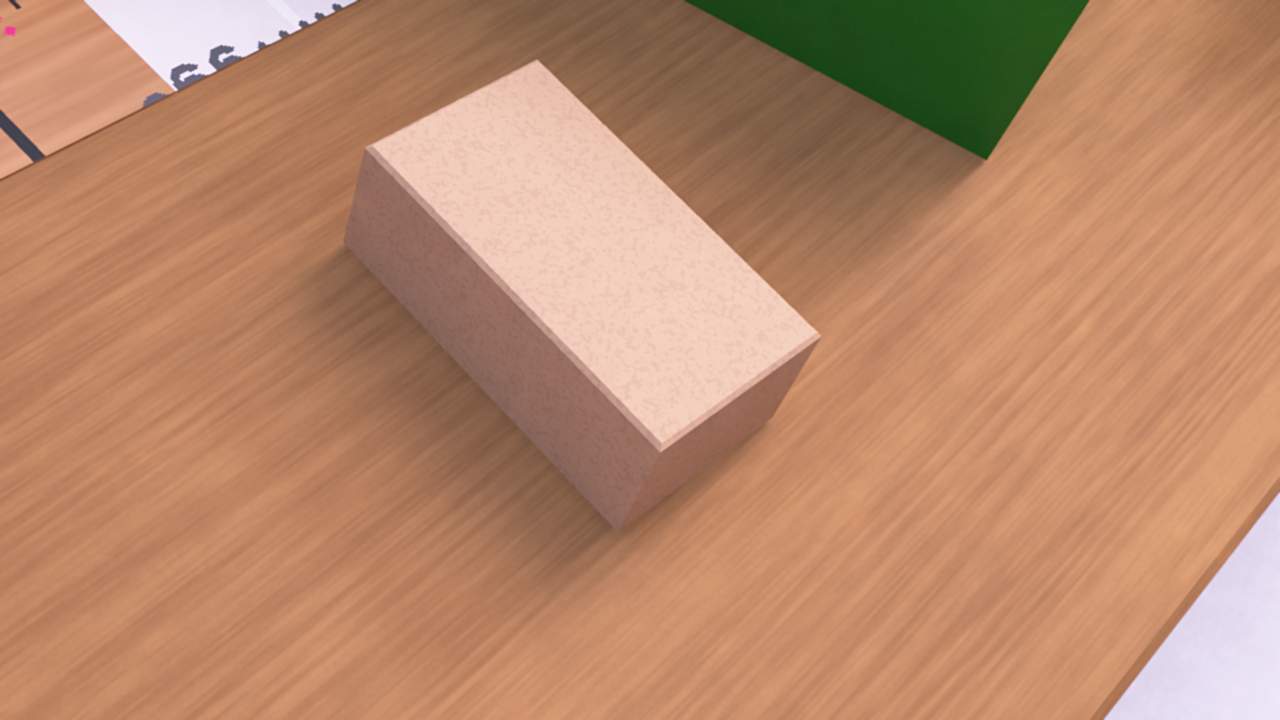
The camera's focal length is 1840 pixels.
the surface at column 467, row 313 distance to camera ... 29.3 cm
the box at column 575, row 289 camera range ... 28.5 cm
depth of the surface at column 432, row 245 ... 29.0 cm
